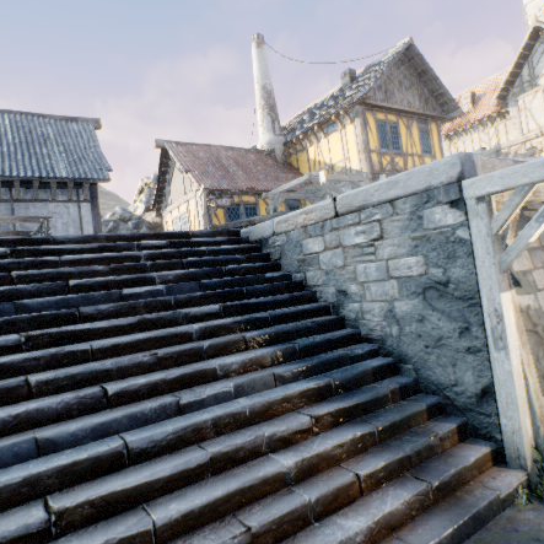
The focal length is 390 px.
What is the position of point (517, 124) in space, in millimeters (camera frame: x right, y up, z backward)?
(12841, 7842, -22540)

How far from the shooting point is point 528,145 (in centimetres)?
2223

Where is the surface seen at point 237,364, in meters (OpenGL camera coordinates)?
(-0.39, -0.99, -4.25)

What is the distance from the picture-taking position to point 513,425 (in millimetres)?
4044

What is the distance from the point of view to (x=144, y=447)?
308 cm

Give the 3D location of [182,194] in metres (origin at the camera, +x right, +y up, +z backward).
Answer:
(-4.01, 3.43, -16.98)

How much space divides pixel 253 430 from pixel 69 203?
38.0 feet

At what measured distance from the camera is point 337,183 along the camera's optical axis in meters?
17.7

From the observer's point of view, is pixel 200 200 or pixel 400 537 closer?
pixel 400 537

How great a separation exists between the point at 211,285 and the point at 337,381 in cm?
218

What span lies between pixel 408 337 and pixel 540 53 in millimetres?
23575

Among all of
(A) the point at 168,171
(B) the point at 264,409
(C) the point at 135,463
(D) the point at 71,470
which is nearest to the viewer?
(D) the point at 71,470

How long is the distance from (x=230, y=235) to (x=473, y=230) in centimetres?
418

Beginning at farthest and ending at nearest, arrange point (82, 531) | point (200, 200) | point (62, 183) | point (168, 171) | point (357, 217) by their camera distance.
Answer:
point (168, 171) → point (200, 200) → point (62, 183) → point (357, 217) → point (82, 531)

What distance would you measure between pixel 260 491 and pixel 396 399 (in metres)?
2.05

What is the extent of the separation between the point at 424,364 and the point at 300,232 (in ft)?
8.42

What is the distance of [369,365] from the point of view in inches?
189

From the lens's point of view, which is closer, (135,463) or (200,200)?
(135,463)

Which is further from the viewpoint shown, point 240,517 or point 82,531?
point 240,517

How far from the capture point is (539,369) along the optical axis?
4474 millimetres

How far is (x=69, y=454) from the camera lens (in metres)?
2.84

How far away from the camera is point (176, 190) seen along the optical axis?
688 inches

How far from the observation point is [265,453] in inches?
136
